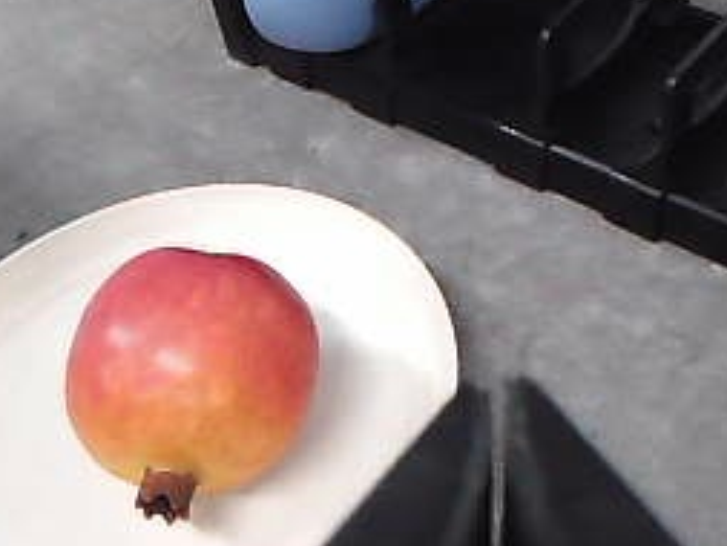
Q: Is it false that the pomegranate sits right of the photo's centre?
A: Yes
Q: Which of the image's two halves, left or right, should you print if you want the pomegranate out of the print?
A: Right
